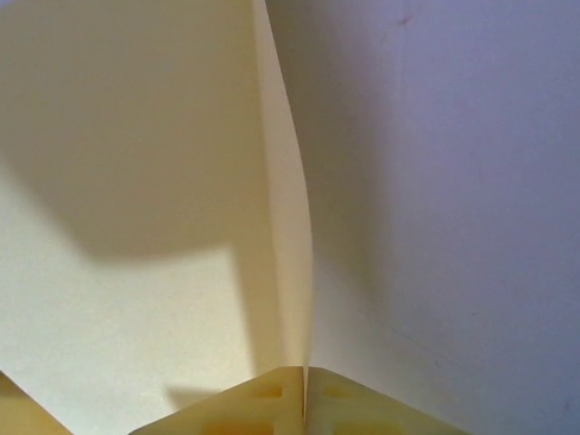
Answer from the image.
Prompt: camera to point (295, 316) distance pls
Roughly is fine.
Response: 105 mm

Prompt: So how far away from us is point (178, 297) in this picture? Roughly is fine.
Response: 109 mm

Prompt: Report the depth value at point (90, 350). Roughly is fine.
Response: 119 mm

